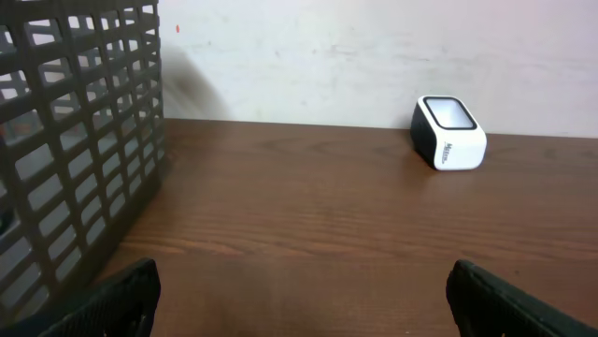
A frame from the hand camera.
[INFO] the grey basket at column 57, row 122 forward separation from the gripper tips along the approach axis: 0.127 m
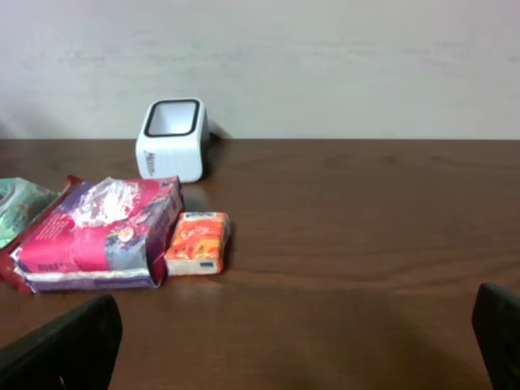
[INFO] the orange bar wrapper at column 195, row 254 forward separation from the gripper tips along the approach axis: 0.198 m
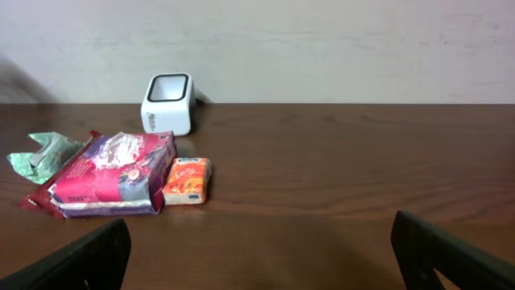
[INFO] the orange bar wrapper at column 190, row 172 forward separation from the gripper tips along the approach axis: 0.225 m
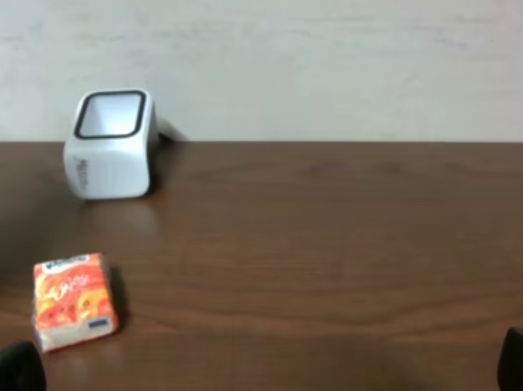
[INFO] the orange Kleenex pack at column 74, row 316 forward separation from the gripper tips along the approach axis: 0.178 m
